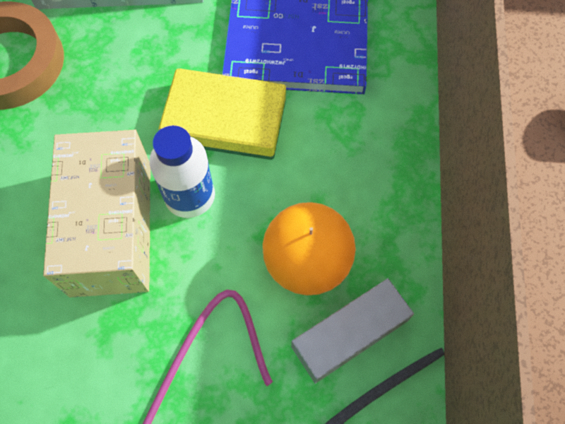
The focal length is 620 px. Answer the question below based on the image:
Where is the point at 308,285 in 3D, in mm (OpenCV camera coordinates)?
(21, 59, 491)

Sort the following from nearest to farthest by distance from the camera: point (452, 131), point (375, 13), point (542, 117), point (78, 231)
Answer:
point (78, 231) < point (452, 131) < point (542, 117) < point (375, 13)

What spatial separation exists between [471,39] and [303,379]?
0.312 meters

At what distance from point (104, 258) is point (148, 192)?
10.3 centimetres

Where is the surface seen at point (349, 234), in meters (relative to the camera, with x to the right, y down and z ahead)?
(0.054, 0.019, 0.500)

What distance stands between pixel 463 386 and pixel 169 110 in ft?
1.152

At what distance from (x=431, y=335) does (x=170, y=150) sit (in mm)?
266

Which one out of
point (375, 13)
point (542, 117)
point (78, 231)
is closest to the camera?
point (78, 231)

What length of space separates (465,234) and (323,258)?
11.2 cm

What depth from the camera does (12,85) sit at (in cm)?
59.3

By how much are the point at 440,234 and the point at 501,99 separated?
0.173 meters

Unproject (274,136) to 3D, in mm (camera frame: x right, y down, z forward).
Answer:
(-7, -69, 571)

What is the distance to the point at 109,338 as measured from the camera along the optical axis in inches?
20.61

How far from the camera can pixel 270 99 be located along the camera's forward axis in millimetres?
586

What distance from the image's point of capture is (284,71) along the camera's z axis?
61.1 cm

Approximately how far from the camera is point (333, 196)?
57.5 centimetres

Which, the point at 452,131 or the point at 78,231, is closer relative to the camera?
the point at 78,231

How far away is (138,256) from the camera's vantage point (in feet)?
1.647

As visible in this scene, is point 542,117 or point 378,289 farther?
point 542,117

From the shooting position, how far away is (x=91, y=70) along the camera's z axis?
629 millimetres

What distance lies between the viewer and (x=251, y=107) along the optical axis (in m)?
0.582

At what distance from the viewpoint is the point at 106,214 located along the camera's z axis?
49.6cm

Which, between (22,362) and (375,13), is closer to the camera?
(22,362)
